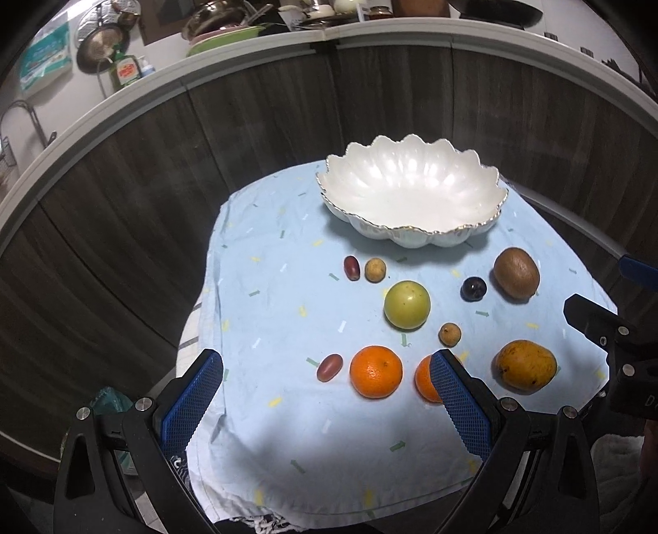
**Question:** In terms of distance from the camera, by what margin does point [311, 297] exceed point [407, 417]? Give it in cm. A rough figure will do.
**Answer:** approximately 11 cm

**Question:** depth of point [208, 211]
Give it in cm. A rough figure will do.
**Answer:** approximately 56 cm

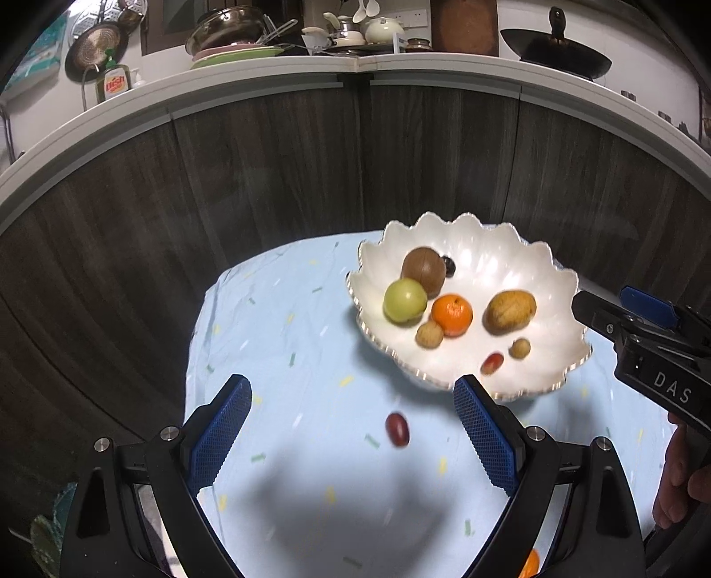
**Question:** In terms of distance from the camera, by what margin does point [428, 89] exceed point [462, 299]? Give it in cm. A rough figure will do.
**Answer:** approximately 14 cm

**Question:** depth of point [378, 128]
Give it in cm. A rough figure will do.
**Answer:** approximately 55 cm

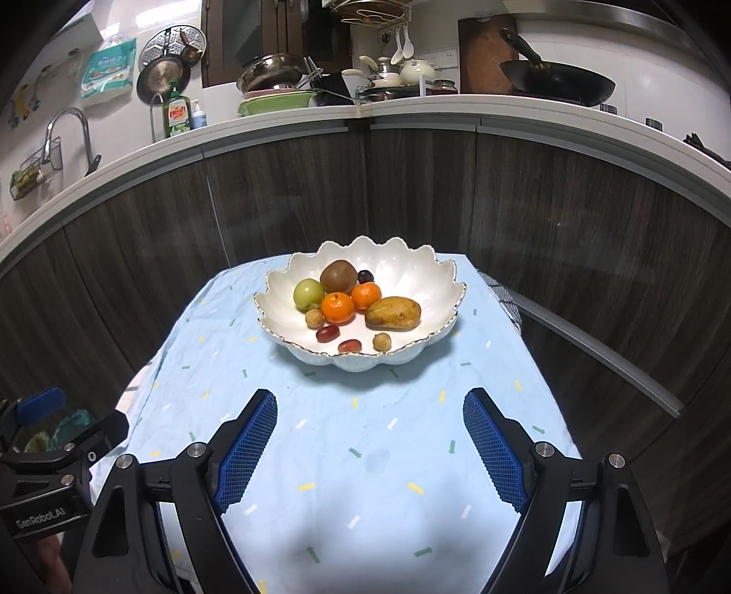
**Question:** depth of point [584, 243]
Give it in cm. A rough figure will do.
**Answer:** approximately 36 cm

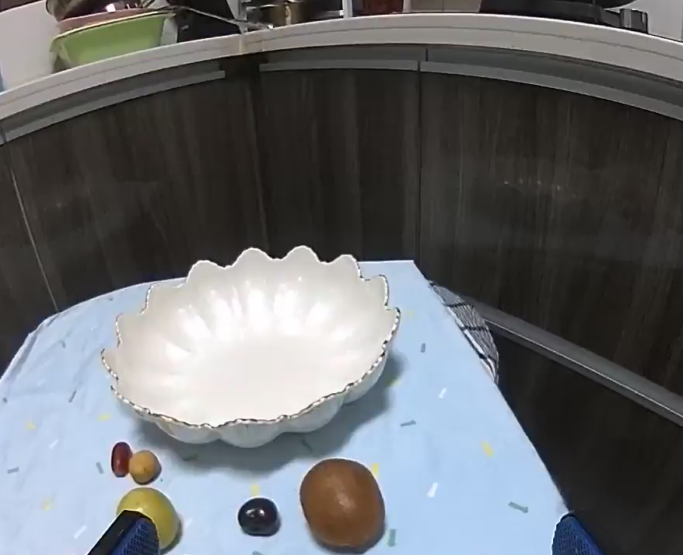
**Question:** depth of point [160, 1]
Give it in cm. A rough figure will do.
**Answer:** approximately 104 cm

